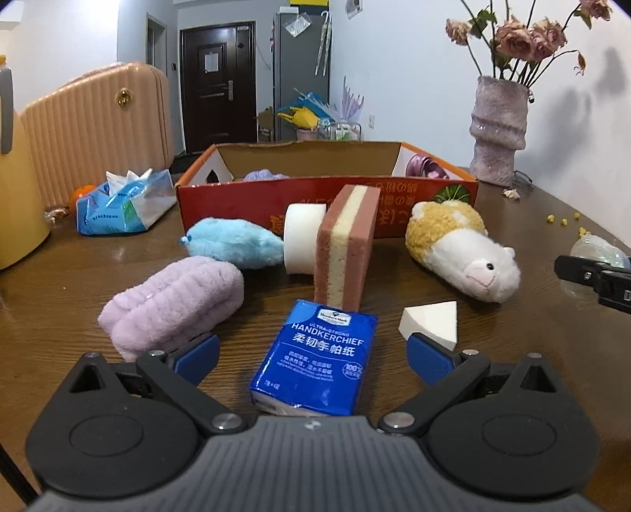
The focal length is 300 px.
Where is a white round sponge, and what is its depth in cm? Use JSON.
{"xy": [301, 236], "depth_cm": 22.5}
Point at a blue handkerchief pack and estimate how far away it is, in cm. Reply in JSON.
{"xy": [320, 357], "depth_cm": 15.4}
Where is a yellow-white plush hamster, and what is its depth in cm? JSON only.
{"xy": [457, 246], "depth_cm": 22.3}
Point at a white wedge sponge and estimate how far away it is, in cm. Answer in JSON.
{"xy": [431, 320], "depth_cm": 18.4}
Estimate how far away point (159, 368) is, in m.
0.08
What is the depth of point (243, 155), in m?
0.46
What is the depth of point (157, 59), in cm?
278.2
